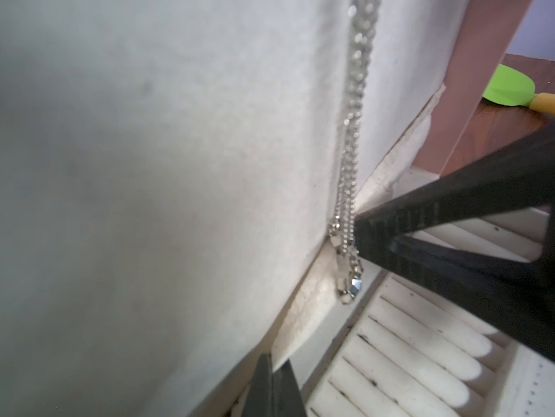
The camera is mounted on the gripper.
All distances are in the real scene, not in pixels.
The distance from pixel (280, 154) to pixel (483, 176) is 7.1 cm.
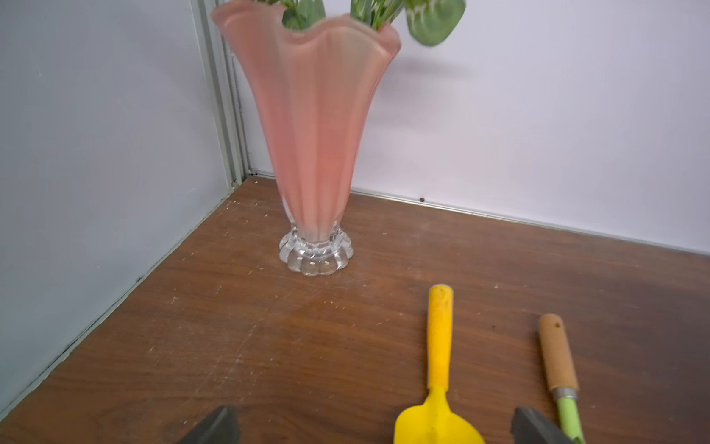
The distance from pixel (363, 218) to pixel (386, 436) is 27.9 cm.
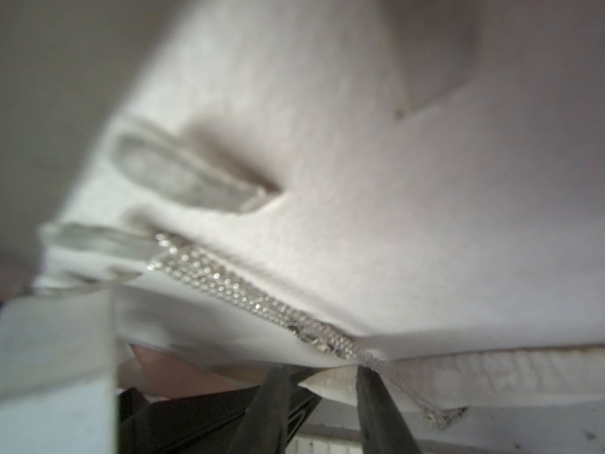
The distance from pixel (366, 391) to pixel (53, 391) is 7.7 cm.
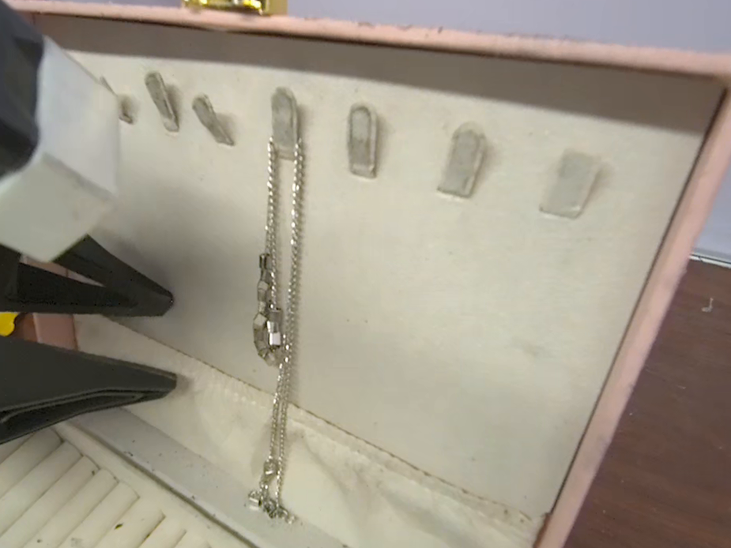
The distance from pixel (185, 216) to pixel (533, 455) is 13.8 cm.
